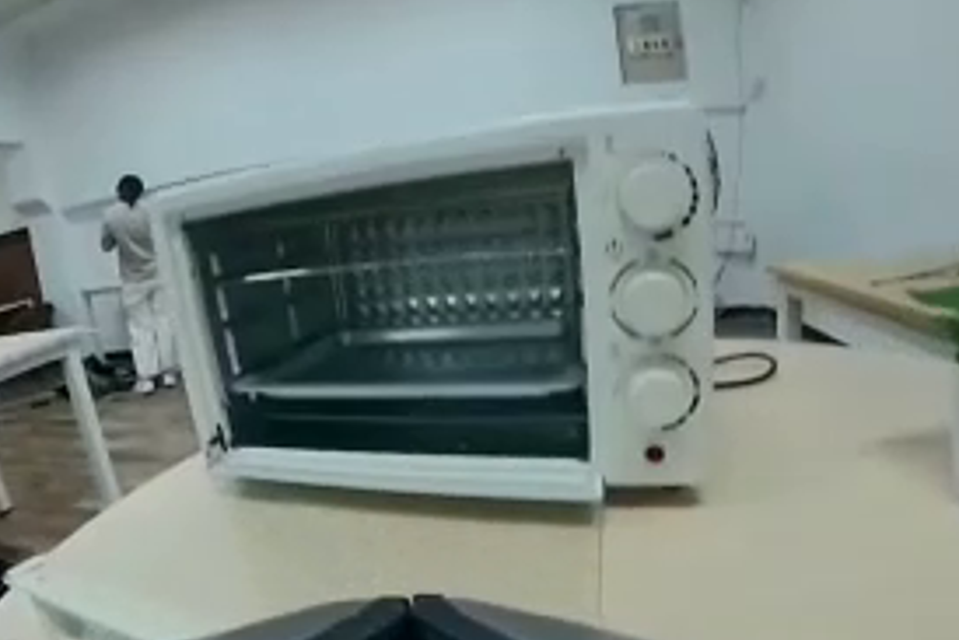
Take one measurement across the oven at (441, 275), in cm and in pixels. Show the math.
True span ≈ 26.1 cm
Endpoints: (429, 143), (462, 498)
Span in pixels = √((462 − 429)² + (498 − 143)²) = 357 px
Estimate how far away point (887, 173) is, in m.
1.926
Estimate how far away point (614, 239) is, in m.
0.313
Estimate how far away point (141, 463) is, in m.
2.402
